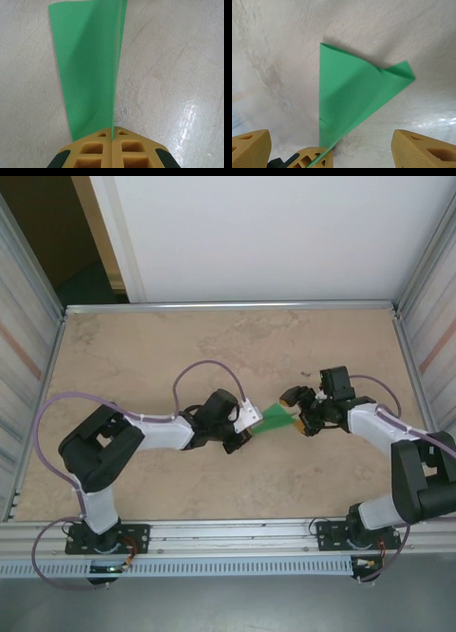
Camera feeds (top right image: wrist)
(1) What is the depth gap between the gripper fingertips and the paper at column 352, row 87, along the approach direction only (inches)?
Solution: The paper at column 352, row 87: 2.4 inches.
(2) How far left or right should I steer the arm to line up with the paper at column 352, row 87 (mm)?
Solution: Roughly 19 millimetres right.
